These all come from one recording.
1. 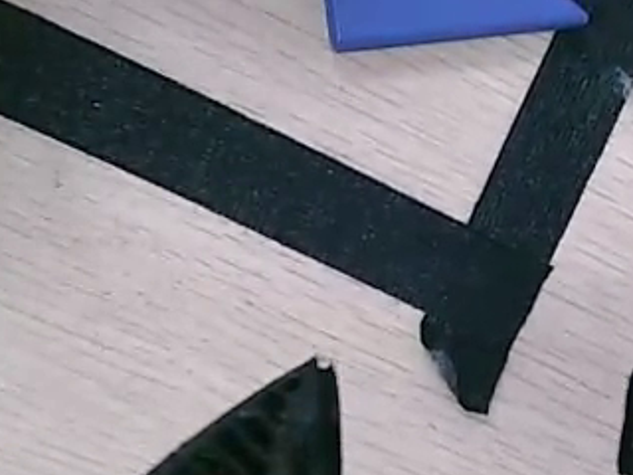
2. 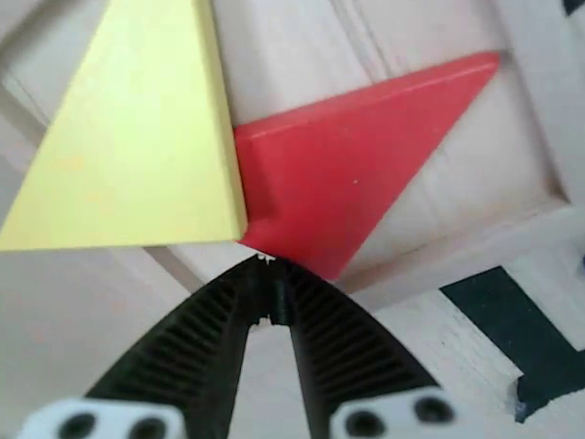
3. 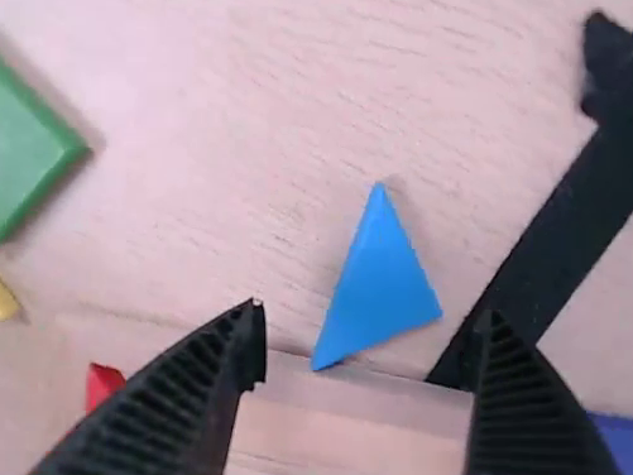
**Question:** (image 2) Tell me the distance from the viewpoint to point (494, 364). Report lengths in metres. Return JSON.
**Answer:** {"estimate_m": 0.15}

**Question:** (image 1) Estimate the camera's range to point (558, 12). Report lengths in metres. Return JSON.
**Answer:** {"estimate_m": 0.16}

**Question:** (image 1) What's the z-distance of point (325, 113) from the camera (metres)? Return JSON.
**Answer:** {"estimate_m": 0.17}

